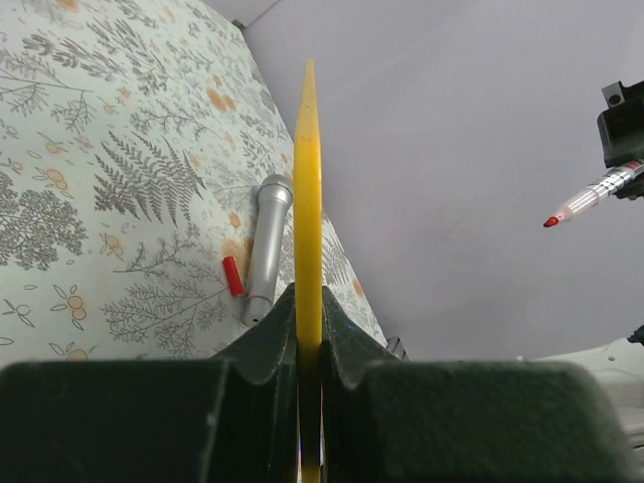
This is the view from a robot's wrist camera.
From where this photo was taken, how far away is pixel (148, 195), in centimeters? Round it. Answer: The camera is 36 centimeters from pixel (148, 195).
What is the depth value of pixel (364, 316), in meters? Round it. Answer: 0.72 meters from the camera.
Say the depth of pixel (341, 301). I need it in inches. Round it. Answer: Around 26 inches.
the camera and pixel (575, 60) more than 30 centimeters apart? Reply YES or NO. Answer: YES
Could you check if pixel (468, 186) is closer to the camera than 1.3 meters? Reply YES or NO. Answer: YES
